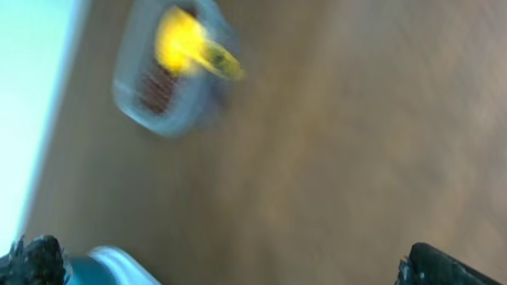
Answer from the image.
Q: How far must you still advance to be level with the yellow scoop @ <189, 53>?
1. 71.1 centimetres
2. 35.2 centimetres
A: 2.
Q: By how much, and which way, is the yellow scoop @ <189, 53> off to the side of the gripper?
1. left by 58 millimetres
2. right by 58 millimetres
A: 1.
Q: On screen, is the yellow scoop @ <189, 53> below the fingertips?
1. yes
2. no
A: 2.
